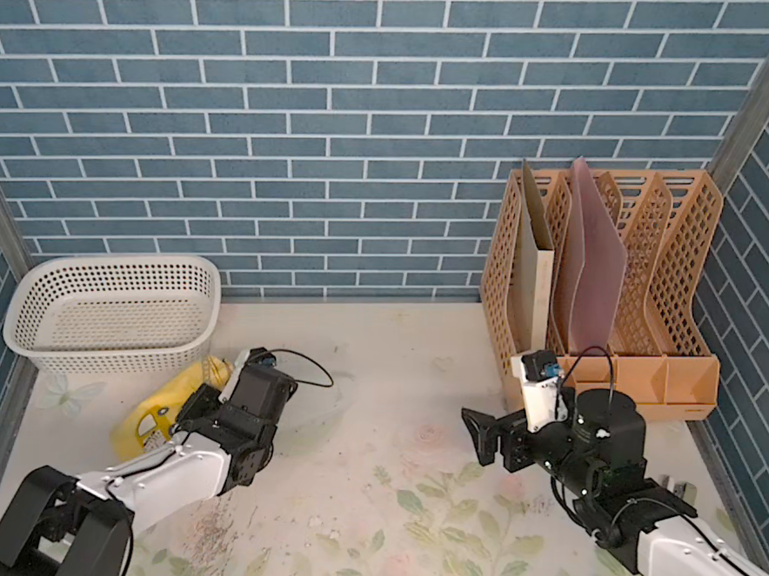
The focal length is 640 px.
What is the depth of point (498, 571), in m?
0.90
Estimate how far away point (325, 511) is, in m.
0.96
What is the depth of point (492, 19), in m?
0.87
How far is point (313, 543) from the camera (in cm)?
92.3
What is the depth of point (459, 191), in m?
1.08
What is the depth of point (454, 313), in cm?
121.7
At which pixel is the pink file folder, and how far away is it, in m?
(591, 256), 0.937 m
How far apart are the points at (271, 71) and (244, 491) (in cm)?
62.0
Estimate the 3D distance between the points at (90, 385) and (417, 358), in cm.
57.3
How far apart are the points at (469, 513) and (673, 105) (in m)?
0.69
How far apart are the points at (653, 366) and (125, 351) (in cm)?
86.3
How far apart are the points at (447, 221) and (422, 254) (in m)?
0.08
